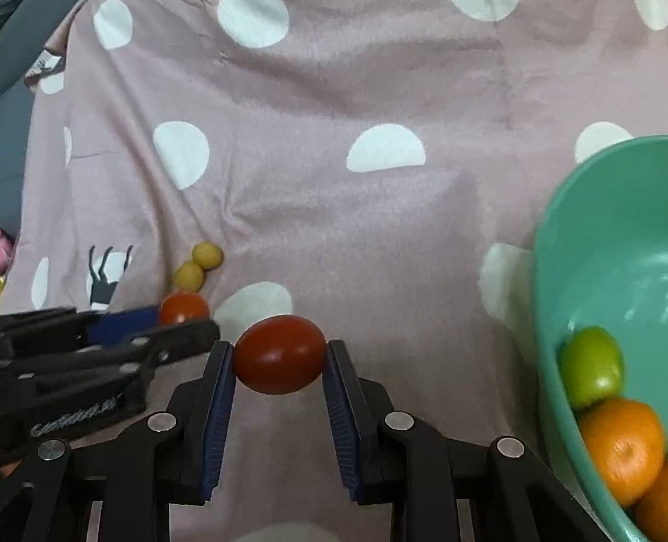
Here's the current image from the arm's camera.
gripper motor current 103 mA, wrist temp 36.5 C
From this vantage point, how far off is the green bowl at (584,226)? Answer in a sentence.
From the lens, the green bowl at (584,226) is about 6.0 in away.
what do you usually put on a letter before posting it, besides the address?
A postage stamp
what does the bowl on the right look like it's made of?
It looks like smooth, glossy plastic.
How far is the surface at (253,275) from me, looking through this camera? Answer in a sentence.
From where the picture was taken, the surface at (253,275) is about 11.9 in away.
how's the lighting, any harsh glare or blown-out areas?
The light is soft and fairly dim, with no harsh glare beyond small highlights.
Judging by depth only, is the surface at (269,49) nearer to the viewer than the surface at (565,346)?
no
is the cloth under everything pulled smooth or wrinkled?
It's wrinkled, with creases running across it.
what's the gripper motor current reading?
The gripper motor current is 103 mA.
